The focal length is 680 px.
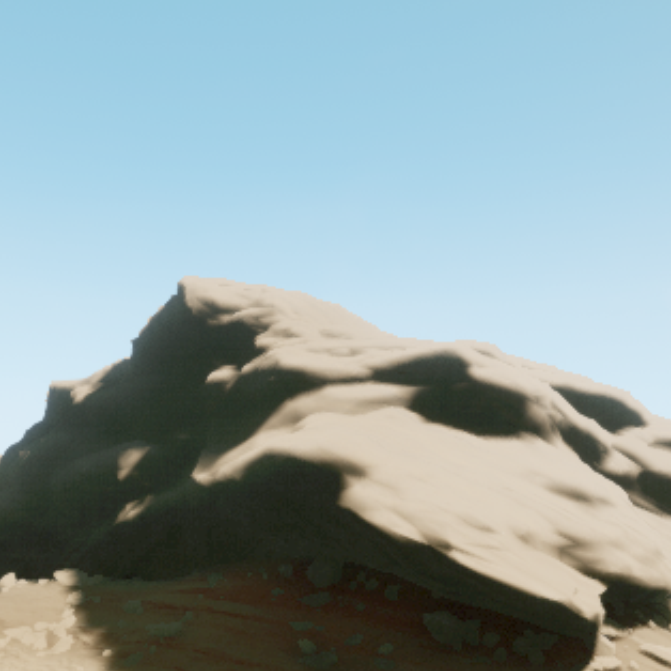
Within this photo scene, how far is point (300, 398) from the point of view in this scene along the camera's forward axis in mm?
32232

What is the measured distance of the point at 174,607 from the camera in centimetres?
2301

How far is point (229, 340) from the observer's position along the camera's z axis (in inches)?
1648

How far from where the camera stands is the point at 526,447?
2883 cm

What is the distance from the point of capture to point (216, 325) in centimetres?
4252

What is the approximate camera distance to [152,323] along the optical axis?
4585 cm

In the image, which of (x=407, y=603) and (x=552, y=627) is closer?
(x=552, y=627)

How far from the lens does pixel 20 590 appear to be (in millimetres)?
26102

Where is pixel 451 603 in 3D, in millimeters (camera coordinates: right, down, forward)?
(3580, 8581, 21571)

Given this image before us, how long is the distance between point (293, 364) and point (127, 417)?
489 inches

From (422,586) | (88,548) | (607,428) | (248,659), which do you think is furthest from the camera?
(607,428)

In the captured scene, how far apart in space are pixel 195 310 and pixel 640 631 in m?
30.6

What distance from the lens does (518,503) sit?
23608 millimetres

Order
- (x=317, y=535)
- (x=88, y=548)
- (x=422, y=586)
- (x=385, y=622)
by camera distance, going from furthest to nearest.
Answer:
(x=88, y=548) > (x=317, y=535) > (x=422, y=586) > (x=385, y=622)

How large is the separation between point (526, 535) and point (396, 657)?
5.78m

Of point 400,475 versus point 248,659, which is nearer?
point 248,659

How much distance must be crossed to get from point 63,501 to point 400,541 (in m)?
20.9

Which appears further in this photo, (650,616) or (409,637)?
(650,616)

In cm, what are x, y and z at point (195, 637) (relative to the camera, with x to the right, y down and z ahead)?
(-446, 976, 2046)

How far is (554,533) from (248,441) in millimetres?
13025

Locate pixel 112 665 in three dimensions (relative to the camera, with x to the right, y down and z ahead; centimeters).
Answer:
(-692, 1036, 1940)

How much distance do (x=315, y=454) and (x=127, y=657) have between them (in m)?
9.47

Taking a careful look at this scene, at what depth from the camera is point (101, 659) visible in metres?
20.1
